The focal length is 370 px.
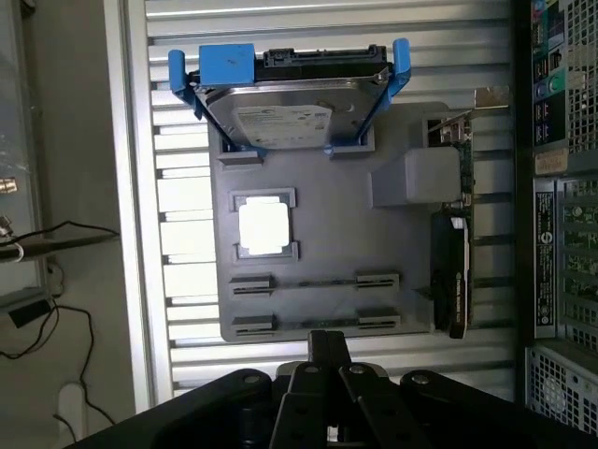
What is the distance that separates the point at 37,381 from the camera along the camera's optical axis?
1239 millimetres

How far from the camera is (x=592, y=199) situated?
0.914ft

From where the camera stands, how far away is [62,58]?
1.164 metres

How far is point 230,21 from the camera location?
1.097 ft

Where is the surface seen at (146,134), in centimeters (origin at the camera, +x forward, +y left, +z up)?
(33.7, 14.0, 8.7)

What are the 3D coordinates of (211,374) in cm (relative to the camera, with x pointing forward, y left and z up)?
(34.9, 8.3, -13.9)

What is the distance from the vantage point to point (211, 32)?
0.334 meters

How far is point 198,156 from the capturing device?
1.105 feet

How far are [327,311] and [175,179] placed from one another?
18.4 cm

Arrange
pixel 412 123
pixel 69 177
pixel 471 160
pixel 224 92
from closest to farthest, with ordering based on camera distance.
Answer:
pixel 224 92 → pixel 471 160 → pixel 412 123 → pixel 69 177

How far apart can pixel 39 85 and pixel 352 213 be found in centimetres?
129.6

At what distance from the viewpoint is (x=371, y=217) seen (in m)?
0.329

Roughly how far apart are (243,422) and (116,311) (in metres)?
1.285

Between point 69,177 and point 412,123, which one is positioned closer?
point 412,123

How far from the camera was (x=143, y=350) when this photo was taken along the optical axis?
344mm

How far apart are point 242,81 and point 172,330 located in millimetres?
256

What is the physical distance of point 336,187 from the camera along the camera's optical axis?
328mm

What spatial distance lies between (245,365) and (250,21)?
0.321 m

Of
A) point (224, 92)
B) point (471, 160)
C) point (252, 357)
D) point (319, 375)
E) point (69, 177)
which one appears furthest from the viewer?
point (69, 177)

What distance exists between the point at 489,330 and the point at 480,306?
0.025m

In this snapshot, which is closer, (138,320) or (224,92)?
(224,92)

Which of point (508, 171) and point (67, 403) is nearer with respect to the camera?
point (508, 171)

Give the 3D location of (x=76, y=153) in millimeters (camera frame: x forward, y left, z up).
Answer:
(1176, 717, 242)
